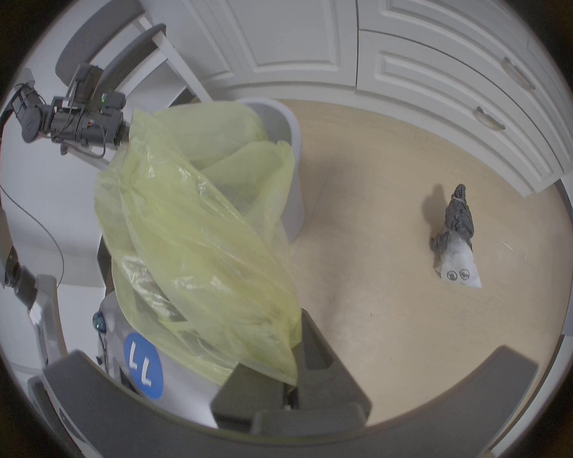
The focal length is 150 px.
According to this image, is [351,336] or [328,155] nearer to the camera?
[351,336]

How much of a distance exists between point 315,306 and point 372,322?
0.13 meters

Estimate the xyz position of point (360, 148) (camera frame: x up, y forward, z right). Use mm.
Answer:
(231, 379, 210)

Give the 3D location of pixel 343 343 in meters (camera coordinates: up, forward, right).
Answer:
(-0.251, 0.282, 0.126)

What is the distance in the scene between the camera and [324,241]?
1.139ft

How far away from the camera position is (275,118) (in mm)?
182

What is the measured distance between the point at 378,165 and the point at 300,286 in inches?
14.49

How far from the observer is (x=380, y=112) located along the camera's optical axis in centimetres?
37.6

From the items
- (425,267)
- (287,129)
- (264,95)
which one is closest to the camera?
(287,129)

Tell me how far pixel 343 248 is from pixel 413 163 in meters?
0.32

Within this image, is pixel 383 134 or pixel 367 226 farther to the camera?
pixel 383 134

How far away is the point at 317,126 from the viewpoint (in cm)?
42.9

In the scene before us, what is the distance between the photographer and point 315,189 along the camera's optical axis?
0.38 m

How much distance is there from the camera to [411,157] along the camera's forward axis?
33.6cm

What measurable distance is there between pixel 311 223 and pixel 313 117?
1.216ft

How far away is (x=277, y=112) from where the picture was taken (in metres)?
0.17

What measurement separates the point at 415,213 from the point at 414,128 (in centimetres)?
30.6

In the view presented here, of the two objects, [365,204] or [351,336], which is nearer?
[351,336]

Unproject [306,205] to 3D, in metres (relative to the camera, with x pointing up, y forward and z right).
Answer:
(0.061, 0.377, 0.049)

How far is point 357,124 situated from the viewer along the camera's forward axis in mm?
398

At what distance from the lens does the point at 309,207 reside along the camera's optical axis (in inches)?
14.75

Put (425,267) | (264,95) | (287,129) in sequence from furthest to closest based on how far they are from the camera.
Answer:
(264,95)
(425,267)
(287,129)

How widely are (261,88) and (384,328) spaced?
0.86m
